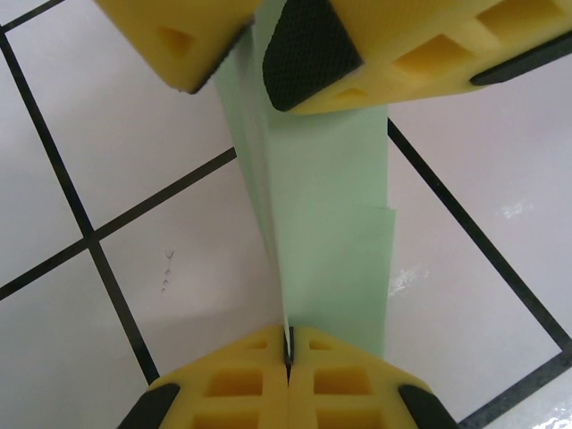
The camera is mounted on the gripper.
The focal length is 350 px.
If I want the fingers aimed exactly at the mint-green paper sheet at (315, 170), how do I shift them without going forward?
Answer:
right 0.8cm, then up 3.6cm
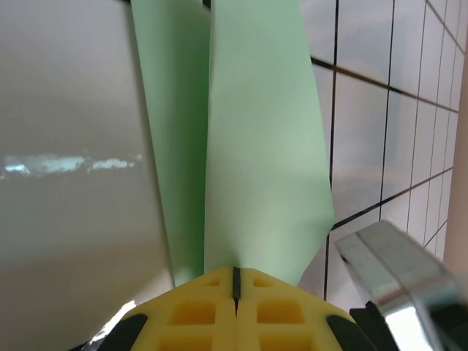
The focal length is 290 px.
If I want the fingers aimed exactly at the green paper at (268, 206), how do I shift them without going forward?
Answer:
right 1.2cm, then up 1.5cm
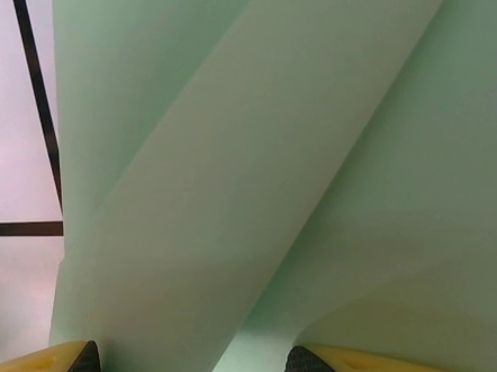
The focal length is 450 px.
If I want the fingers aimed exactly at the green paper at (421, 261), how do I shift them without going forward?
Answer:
right 3.6cm, then up 3.0cm
